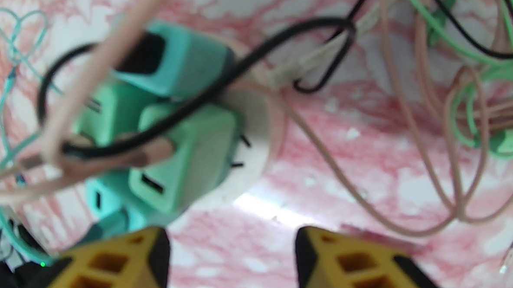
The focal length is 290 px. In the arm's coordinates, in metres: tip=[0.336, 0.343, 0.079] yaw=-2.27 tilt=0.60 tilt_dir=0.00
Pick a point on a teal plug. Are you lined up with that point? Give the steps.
Teal plug: at (206, 138)
Spot straight below the gripper: (290, 181)
Gap right in the picture ≈ -0.018 m
Gap up in the picture ≈ 0.035 m
Picture right, in the arm's axes = (cos(yaw), sin(yaw)) = (cos(-2.27), sin(-2.27)) = (-0.644, -0.765)
Picture up, in the arm's axes = (-sin(yaw), cos(yaw)) = (0.765, -0.644)
Move = gap right · picture right + gap up · picture up = -0.018 · (-0.644, -0.765) + 0.035 · (0.765, -0.644) = (0.038, -0.009) m
New position = tip + move = (0.336, 0.343) + (0.038, -0.009) = (0.374, 0.334) m
Distance to move = √(0.038² + (-0.009)²) = 0.039 m
Lined up (within 0.02 m)? 0.039 ≥ 0.02, so no
